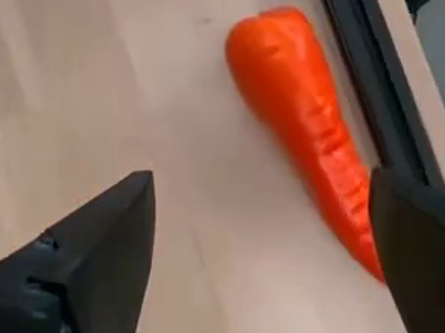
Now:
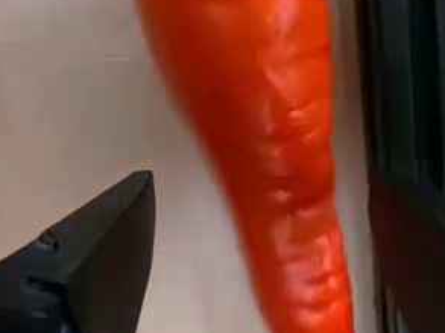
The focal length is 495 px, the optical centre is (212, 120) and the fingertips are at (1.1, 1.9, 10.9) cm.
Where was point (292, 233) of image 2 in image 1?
[332, 164]
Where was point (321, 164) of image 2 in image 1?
[338, 125]
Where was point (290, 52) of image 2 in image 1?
[307, 70]
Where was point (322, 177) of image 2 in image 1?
[341, 132]
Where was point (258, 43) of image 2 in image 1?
[290, 68]
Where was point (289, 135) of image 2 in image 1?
[317, 111]
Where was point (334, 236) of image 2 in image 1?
[357, 166]
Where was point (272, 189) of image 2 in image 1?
[315, 142]
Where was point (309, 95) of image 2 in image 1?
[321, 90]
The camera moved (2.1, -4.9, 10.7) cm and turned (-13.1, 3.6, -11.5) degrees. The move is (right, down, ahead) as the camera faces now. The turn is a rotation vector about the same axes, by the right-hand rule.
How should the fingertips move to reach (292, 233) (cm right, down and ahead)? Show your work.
Same point in image 1: (332, 164)
Lens distortion: small
Without the rotation = (332, 164) rotated by (13.1, -3.6, 11.5) degrees = (300, 71)
Shift in y = 71 - 233 = -162 px
Pixels from centre = 71 - 120 = -49 px
Depth = (focal length * move down - pixels from centre * move ahead) / shift = (495 * (-4.9) - (-49) * 10.7) / (-162) = (-2425.5 - (-524.3)) / (-162) = -1901.2 / (-162) = 11.7 cm
Right of the camera = (x - centre x) * depth / focal length = (292 - 212) * 11.7 / 495 = 1.9 cm
Down from the camera = (y - centre y) * depth / focal length = (233 - 120) * 11.7 / 495 = 2.7 cm
From the fingertips = (right, down, depth) - fingertips = (1.9, 2.7, 11.7) - (1.1, 1.9, 10.9) = (0.8, 0.8, 0.8) cm
Is that point where the fingertips would close? maybe
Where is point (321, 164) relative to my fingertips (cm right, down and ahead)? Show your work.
Same point in image 1: (338, 125)
Lens distortion: small
Without the rotation = (338, 125) rotated by (13.1, -3.6, 11.5) degrees = (315, 34)
Shift in y = 34 - 164 = -130 px
Pixels from centre = 34 - 120 = -86 px
Depth = (focal length * move down - pixels from centre * move ahead) / shift = (495 * (-4.9) - (-86) * 10.7) / (-130) = (-2425.5 - (-920.2)) / (-130) = -1505.3 / (-130) = 11.6 cm
Right of the camera = (x - centre x) * depth / focal length = (321 - 212) * 11.6 / 495 = 2.6 cm
Down from the camera = (y - centre y) * depth / focal length = (164 - 120) * 11.6 / 495 = 1.0 cm
From the fingertips = (right, down, depth) - fingertips = (2.6, 1.0, 11.6) - (1.1, 1.9, 10.9) = (1.5, -0.9, 0.7) cm
Is that point where the fingertips would close? maybe
